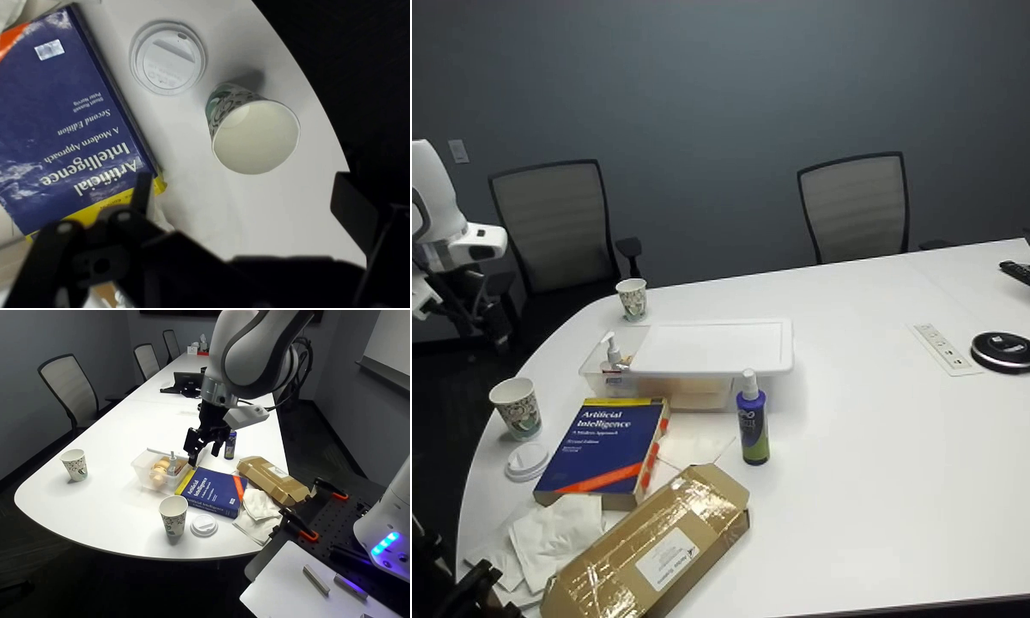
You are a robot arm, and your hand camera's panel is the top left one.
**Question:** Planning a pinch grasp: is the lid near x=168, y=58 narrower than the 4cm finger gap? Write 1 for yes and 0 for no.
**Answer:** 0

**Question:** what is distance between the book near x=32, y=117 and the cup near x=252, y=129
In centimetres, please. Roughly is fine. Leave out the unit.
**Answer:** 24

